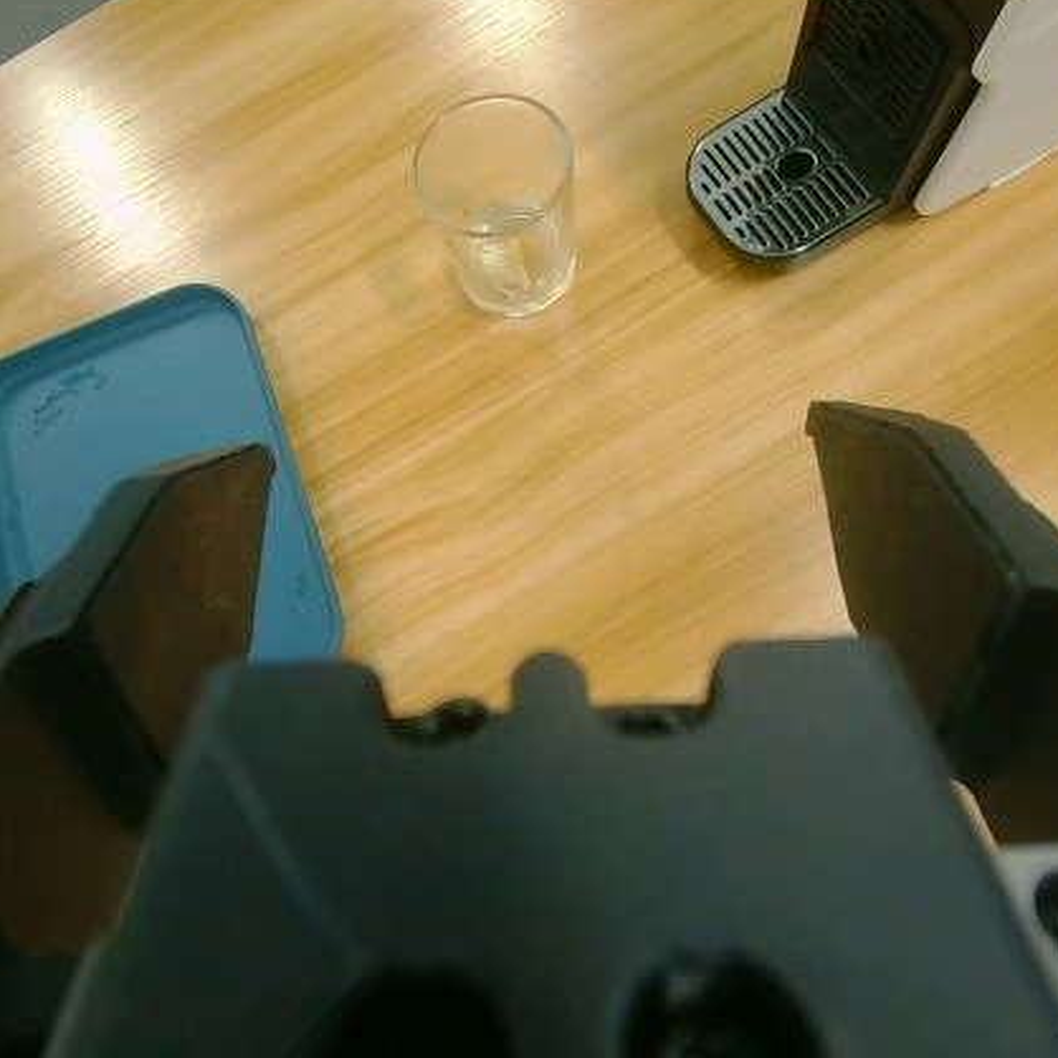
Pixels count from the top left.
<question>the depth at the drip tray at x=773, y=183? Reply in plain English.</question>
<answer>The camera sees the drip tray at x=773, y=183 at a depth of 38.0 centimetres.</answer>
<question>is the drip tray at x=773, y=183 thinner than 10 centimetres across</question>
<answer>yes</answer>
